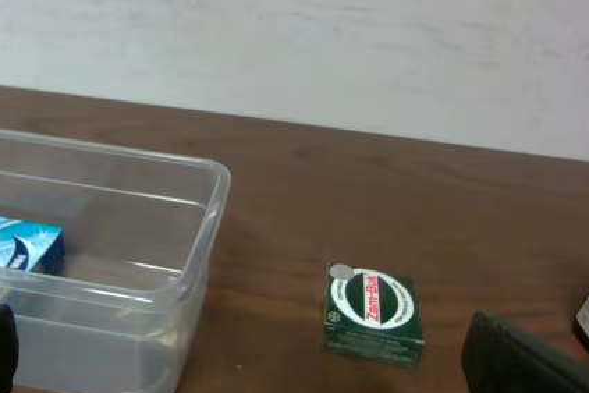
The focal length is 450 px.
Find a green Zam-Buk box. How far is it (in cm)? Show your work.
Position in the image: (372, 319)
Edge pixels: (325, 305), (419, 324)
Span in the image = sqrt((419 - 325)^2 + (324 - 305)^2) = 96 px
True span: about 6.1 cm
Depth = focal length * true span / span in the image = 450 * 6.1 / 96 = 28.6 cm
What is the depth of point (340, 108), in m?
0.59
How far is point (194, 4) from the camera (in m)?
0.55
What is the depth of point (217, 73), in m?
0.59
